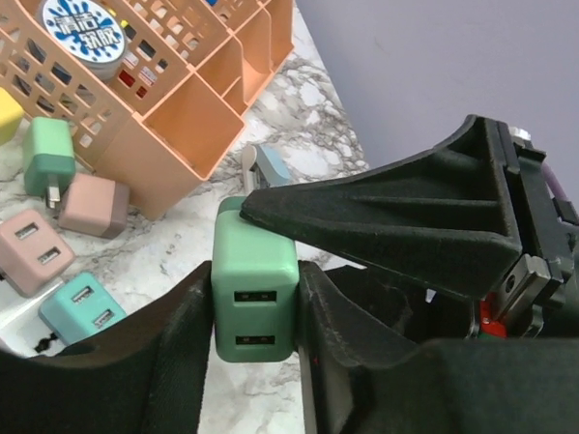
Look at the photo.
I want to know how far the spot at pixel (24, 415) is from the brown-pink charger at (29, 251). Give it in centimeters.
22
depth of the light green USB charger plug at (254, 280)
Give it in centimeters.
12
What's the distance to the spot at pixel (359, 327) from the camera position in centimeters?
9
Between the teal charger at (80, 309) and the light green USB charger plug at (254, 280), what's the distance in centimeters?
16
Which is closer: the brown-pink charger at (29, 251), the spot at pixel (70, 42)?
brown-pink charger at (29, 251)
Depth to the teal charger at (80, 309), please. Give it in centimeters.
23
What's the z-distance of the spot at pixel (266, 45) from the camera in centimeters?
48
